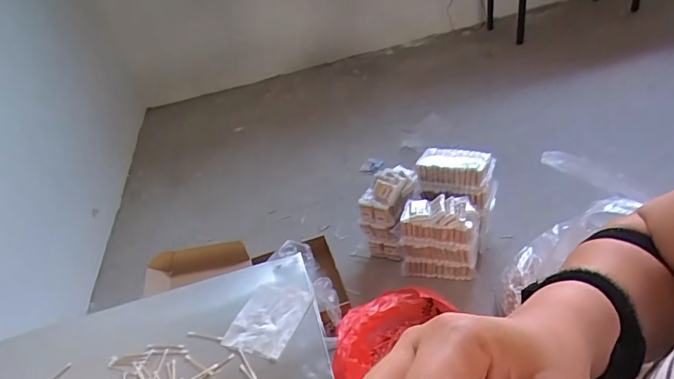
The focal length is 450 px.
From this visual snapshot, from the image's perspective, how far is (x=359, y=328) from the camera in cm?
101.3

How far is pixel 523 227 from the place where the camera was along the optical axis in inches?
55.59

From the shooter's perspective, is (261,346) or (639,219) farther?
(261,346)

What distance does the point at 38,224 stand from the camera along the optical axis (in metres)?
1.75

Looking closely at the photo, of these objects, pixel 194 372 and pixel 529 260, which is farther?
pixel 529 260

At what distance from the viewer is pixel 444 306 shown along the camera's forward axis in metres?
1.16

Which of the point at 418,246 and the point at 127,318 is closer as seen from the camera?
the point at 127,318

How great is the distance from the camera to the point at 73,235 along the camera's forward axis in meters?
1.76

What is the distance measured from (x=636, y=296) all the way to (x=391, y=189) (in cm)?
101.3

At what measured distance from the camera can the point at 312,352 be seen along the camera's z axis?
2.403 feet

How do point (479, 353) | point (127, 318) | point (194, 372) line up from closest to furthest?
point (479, 353), point (194, 372), point (127, 318)

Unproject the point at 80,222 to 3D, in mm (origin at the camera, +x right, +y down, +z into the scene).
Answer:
(-1000, 131, 1747)

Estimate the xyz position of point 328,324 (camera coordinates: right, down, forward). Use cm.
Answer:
(-2.3, 37.7, 124.6)

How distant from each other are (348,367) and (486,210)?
627mm

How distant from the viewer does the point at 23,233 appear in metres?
1.73

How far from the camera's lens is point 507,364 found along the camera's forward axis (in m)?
0.18

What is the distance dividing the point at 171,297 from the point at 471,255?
77.3 centimetres

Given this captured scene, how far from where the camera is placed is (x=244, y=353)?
73.3 cm

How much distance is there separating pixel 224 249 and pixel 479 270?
796 mm

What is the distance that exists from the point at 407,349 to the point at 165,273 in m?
1.35

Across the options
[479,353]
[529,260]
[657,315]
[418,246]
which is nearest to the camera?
[479,353]

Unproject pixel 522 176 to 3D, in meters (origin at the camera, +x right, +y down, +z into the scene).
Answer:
(0.597, -0.042, 1.439)

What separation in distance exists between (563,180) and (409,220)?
0.60 metres
